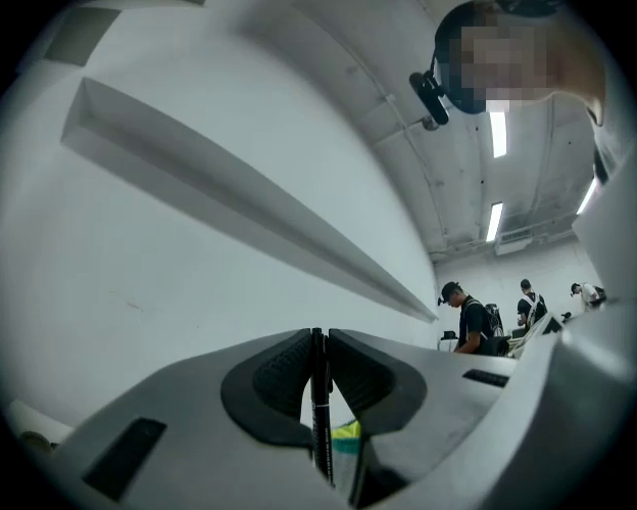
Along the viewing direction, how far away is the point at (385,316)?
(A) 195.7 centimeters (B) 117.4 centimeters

B

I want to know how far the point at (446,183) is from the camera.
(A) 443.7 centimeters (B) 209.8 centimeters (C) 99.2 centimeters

B

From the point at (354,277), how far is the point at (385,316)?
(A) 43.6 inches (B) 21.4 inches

B

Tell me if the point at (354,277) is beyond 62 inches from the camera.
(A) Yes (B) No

B

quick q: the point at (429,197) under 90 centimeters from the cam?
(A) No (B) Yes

A

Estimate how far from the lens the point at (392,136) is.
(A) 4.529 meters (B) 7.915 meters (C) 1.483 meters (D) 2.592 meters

C

